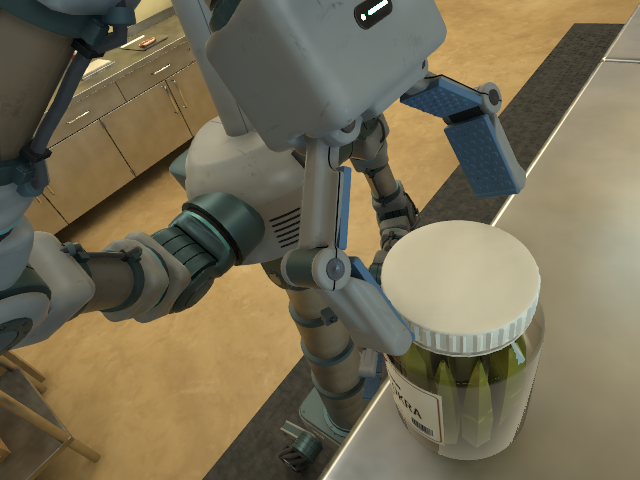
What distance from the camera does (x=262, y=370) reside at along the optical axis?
2.03 metres

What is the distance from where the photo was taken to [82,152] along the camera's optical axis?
9.786 ft

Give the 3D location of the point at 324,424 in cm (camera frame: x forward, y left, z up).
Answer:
(136.6, -1.4, -59.1)

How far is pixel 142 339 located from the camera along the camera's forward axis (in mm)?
2339

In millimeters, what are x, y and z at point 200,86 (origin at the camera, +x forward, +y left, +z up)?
(3529, 988, 1270)

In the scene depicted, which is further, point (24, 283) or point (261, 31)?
point (24, 283)

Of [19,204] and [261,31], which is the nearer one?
[261,31]

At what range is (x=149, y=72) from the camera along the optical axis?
124.85 inches

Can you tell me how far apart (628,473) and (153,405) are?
2129 mm

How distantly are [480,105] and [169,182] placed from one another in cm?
356.8

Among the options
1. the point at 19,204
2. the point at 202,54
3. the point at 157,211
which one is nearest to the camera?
the point at 19,204

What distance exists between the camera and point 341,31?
134mm

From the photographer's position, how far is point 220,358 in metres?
2.13

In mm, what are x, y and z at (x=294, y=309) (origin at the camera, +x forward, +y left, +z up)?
(976, 58, -159)

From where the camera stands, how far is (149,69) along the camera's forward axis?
316.4cm

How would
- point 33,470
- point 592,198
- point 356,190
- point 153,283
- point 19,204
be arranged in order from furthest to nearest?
1. point 356,190
2. point 33,470
3. point 153,283
4. point 592,198
5. point 19,204

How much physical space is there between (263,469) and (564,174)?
1.67m

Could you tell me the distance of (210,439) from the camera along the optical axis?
184.1 cm

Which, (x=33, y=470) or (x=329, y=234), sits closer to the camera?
(x=329, y=234)

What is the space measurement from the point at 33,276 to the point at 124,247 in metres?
0.20

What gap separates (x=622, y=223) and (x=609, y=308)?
9.7 centimetres

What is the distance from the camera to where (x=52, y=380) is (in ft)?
7.47

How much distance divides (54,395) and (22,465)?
1.790 ft
